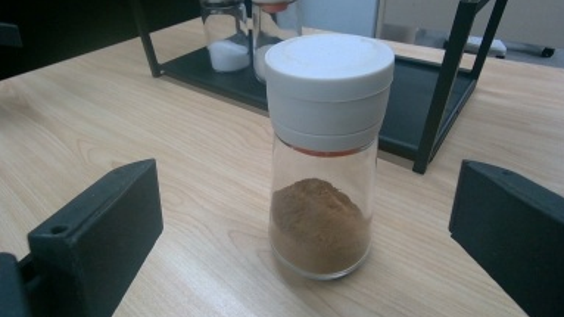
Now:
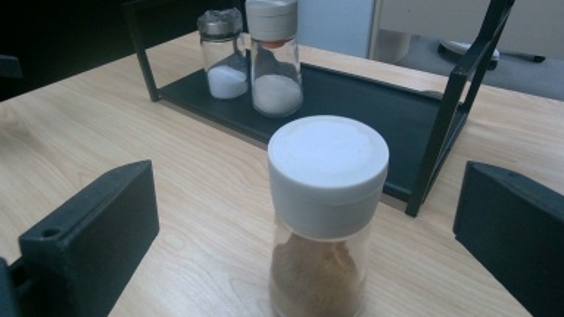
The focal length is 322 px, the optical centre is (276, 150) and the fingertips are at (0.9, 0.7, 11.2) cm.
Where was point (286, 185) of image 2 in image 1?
[284, 82]
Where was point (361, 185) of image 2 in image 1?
[366, 76]
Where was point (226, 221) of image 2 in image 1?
[225, 180]
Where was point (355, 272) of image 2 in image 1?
[360, 209]
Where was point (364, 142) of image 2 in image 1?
[367, 47]
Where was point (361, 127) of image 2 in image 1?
[364, 39]
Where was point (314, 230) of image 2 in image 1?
[314, 139]
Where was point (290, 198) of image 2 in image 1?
[288, 99]
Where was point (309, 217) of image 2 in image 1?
[309, 122]
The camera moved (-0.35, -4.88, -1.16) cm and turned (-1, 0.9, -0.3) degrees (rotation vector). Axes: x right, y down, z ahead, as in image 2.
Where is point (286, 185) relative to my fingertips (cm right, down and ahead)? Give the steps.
In image 1: (284, 82)
Lens distortion: small
Corrected for the turn = (284, 82) rotated by (1, -0.9, 0.3) degrees = (279, 76)
Parallax in y = 76 − 185 = -109 px
Pixels from centre = 76 − 150 = -74 px
Depth = (focal length × move down − pixels from centre × move ahead) ÷ parallax = (322 × (-4.88) − (-74) × (-1.16)) ÷ (-109) = (-1571.36 − 85.84) ÷ (-109) = -1657.2 ÷ (-109) = 15.2 cm
Right of the camera = (x − centre x) × depth ÷ focal length = (286 − 276) × 15.2 ÷ 322 = 0.5 cm
Down from the camera = (y − centre y) × depth ÷ focal length = (185 − 150) × 15.2 ÷ 322 = 1.7 cm
From the fingertips = (right, down, depth) − fingertips = (0.5, 1.7, 15.2) − (0.9, 0.7, 11.2) = (-0.4, 1.0, 4.0) cm
Would the fingertips close on that exact spot? no
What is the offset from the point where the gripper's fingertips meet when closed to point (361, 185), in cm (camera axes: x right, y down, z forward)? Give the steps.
In image 1: (366, 76)
Lens distortion: small
Corrected for the turn = (366, 76) rotated by (1, -0.9, 0.3) degrees = (361, 71)
Parallax in y = 71 − 185 = -114 px
Pixels from centre = 71 − 150 = -79 px
Depth = (focal length × move down − pixels from centre × move ahead) ÷ parallax = (322 × (-4.88) − (-79) × (-1.16)) ÷ (-114) = (-1571.36 − 91.64) ÷ (-114) = -1663 ÷ (-114) = 14.6 cm
Right of the camera = (x − centre x) × depth ÷ focal length = (361 − 276) × 14.6 ÷ 322 = 3.9 cm
Down from the camera = (y − centre y) × depth ÷ focal length = (185 − 150) × 14.6 ÷ 322 = 1.6 cm
From the fingertips = (right, down, depth) − fingertips = (3.9, 1.6, 14.6) − (0.9, 0.7, 11.2) = (3.0, 0.9, 3.4) cm
Would the fingertips close on that exact spot? no
